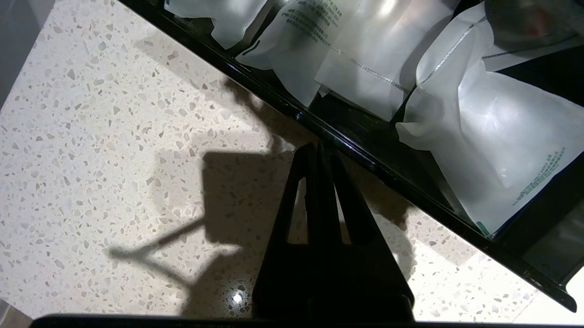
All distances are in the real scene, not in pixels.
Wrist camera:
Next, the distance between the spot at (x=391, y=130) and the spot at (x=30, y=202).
0.216m

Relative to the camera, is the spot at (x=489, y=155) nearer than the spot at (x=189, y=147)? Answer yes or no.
yes

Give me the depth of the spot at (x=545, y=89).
0.132m

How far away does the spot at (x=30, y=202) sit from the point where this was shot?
0.182m

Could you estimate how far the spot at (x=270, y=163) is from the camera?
0.168m

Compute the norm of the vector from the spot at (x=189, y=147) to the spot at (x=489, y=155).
0.148m

